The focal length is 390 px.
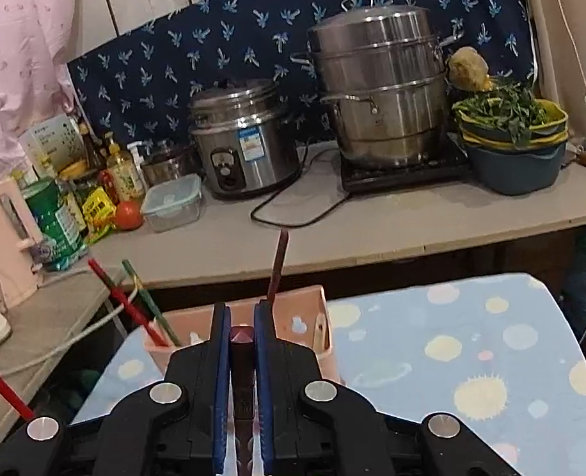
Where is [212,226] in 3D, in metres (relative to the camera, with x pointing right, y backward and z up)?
(-0.180, -0.871, 0.026)

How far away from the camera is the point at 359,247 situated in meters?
0.660

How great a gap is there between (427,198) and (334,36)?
363mm

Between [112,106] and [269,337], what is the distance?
4.286ft

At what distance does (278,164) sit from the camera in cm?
93.7

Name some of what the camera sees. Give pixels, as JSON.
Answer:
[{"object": "dark brown chopstick", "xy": [244, 427]}]

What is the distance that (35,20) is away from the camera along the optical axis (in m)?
0.862

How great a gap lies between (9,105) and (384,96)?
100.4cm

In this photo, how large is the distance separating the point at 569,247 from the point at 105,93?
4.584ft

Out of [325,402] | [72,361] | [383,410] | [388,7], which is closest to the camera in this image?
[325,402]

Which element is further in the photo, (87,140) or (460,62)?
(87,140)

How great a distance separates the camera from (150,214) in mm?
864

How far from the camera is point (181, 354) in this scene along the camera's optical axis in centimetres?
9.4

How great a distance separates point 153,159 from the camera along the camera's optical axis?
1104mm

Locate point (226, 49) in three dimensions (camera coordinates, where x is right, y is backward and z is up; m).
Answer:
(-0.180, -1.036, 0.540)

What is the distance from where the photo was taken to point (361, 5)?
0.942 meters

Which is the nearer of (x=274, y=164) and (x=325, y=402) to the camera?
(x=325, y=402)

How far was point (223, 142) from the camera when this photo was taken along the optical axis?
2.884 ft
